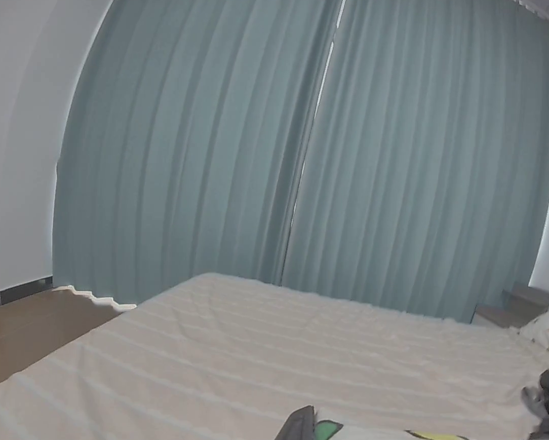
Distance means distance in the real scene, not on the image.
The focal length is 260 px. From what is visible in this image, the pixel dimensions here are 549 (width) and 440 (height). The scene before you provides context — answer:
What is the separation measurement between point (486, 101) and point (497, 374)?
161.8 centimetres

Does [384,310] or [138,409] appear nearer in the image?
[138,409]

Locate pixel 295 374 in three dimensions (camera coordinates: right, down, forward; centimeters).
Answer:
(3.7, 32.2, 48.6)

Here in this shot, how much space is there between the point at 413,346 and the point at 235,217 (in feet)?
3.62

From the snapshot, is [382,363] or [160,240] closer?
[382,363]

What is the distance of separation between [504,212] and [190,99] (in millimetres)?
2049

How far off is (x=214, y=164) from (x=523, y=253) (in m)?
2.08

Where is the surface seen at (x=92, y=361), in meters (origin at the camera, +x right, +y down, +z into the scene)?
(-0.364, 0.250, 0.411)

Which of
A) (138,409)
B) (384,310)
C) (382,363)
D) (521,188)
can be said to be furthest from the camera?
(521,188)

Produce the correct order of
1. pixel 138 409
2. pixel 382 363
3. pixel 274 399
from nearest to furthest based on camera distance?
pixel 138 409, pixel 274 399, pixel 382 363

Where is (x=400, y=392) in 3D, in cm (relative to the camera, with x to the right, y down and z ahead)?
(26.7, 36.3, 44.0)

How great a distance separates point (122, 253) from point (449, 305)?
2075 mm

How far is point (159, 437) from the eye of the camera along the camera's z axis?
0.896 feet

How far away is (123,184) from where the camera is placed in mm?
1574

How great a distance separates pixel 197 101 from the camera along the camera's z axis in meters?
1.51

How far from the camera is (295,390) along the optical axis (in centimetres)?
43.0

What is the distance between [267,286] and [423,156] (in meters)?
1.12

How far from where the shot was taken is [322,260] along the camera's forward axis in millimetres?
1408

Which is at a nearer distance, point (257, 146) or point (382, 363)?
point (382, 363)

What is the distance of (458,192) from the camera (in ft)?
4.32

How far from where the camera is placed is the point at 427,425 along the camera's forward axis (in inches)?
12.96

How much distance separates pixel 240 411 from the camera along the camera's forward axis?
1.164 feet

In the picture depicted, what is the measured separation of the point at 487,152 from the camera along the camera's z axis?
130.0 cm
